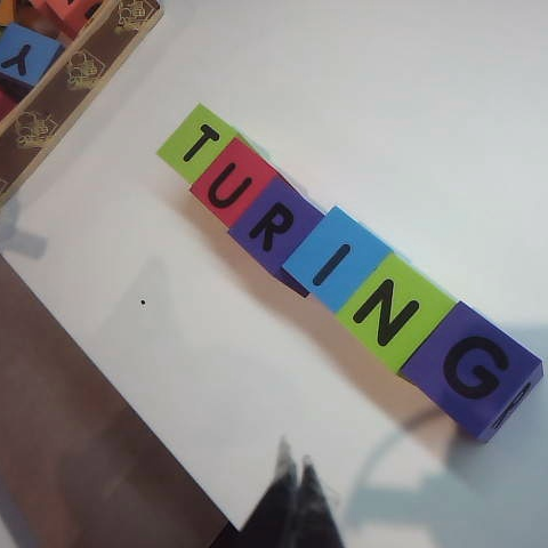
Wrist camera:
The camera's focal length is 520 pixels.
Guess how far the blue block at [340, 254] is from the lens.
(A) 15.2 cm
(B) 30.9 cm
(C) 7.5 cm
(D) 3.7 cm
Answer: B
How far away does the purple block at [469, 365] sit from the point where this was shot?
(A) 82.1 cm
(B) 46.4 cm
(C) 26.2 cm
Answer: C
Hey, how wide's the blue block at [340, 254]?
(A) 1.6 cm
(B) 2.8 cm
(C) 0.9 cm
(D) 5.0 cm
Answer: D
